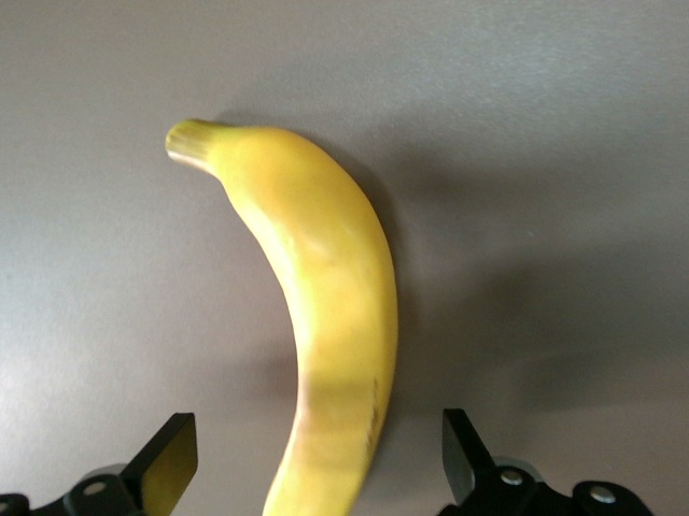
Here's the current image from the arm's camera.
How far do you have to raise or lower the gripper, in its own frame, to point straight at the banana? Jog 3.0 in up.
